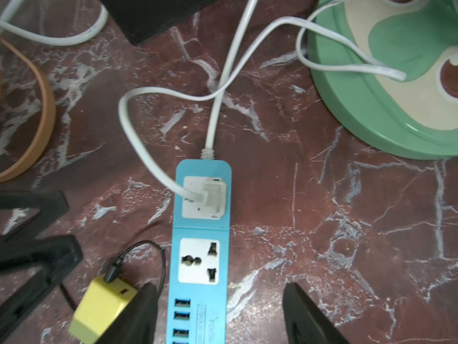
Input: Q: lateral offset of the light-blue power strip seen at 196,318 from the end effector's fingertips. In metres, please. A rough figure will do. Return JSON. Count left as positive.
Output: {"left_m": 0.02}
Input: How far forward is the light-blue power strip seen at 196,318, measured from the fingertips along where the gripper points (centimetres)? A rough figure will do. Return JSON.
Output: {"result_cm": 4}
